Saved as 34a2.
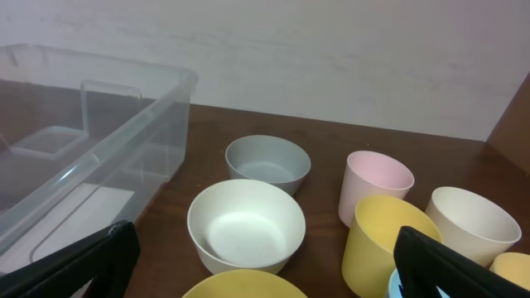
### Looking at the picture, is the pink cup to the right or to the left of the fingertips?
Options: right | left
right

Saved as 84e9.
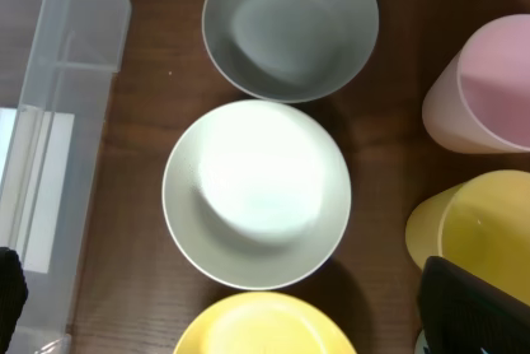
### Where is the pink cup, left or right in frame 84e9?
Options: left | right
right

